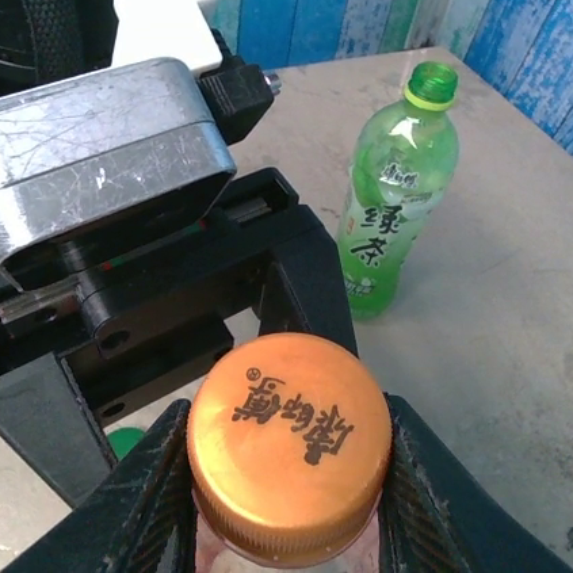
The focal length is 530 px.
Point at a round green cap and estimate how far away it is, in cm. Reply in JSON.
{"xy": [432, 81], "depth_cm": 30.5}
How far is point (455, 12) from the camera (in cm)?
78.2
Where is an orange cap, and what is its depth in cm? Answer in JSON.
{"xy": [290, 424], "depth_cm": 7.3}
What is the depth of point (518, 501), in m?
0.367
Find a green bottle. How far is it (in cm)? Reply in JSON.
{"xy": [405, 159], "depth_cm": 32.7}
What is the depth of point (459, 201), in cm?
56.7
